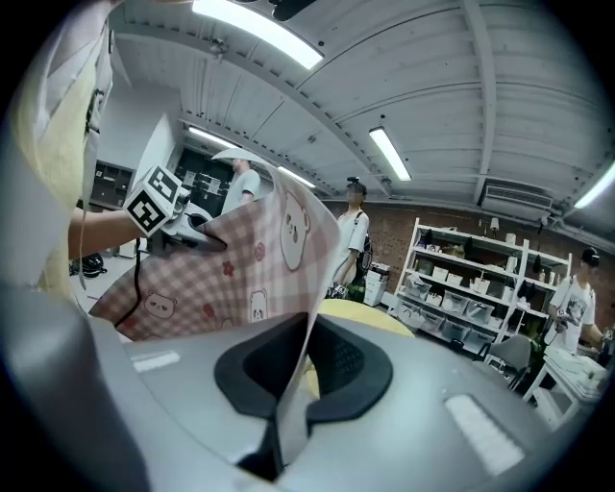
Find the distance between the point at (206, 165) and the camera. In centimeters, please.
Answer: 393
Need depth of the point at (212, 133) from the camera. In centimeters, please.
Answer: 239
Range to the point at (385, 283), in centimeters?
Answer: 305
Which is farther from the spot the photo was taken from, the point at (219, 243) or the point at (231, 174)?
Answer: point at (231, 174)
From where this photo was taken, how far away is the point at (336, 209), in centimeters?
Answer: 486
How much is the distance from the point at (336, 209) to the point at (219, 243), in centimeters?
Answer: 488
